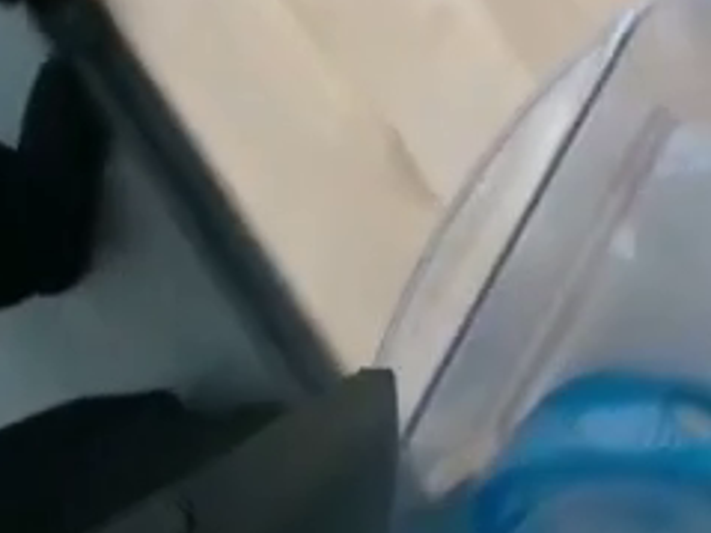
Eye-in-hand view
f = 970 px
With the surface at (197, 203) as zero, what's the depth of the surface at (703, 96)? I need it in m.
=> -0.056
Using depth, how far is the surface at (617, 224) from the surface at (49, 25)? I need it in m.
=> 0.201
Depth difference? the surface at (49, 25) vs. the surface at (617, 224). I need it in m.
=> 0.055
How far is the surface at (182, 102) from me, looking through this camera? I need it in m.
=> 0.334
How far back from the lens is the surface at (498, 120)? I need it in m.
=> 0.300
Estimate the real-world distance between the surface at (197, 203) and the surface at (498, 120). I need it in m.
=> 0.105
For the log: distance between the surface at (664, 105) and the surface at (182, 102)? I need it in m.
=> 0.158
